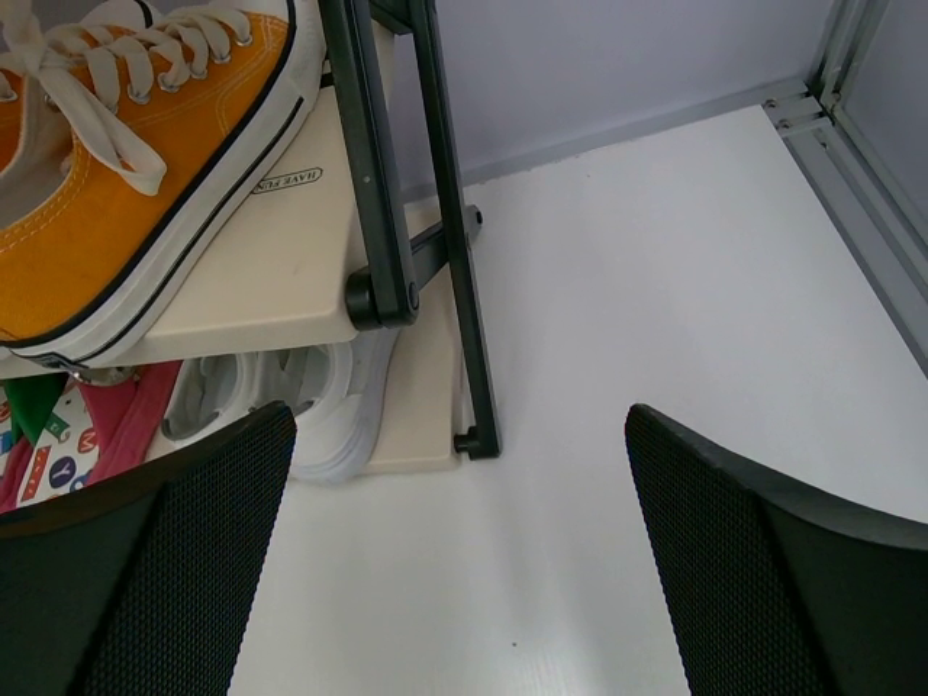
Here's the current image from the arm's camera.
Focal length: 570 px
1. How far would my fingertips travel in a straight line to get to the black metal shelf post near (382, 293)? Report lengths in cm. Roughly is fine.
Close to 10 centimeters.
